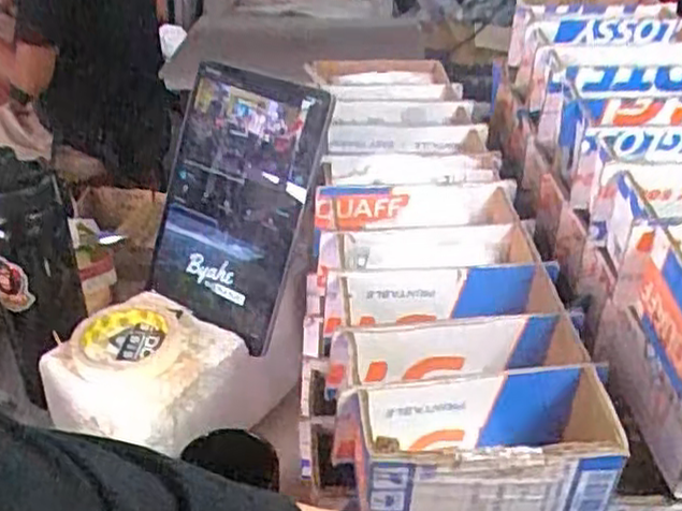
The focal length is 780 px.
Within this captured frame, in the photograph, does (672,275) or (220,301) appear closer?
(672,275)

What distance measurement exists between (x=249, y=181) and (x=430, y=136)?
8.22 inches

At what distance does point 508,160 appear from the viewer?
969mm

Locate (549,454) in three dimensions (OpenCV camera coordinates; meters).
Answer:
(0.118, 0.113, 0.449)

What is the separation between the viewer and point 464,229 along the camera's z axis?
66.1cm

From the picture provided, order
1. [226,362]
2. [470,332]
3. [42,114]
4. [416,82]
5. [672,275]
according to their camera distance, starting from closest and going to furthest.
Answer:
[672,275], [470,332], [226,362], [416,82], [42,114]

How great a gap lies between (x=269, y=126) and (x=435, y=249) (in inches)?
7.89

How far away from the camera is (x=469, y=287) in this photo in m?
0.610

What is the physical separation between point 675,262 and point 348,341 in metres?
0.213

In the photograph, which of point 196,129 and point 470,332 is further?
point 196,129

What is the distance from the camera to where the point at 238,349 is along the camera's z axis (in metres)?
0.728

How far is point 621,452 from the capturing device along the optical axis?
446mm

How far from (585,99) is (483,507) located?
42.2cm

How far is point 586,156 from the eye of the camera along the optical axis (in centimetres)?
65.9

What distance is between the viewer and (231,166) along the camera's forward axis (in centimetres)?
76.3

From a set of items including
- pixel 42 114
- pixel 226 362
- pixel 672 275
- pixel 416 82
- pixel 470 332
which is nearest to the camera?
pixel 672 275

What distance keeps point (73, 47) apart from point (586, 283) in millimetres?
1415

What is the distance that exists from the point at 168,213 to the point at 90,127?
3.744 feet

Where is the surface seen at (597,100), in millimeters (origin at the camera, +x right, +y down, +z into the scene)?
(237, -143, 733)

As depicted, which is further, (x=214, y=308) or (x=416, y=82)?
(x=416, y=82)

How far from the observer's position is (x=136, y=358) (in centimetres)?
70.2

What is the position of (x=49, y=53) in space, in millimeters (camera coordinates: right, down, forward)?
(-650, -452, 1719)

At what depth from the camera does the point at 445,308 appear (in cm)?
61.6
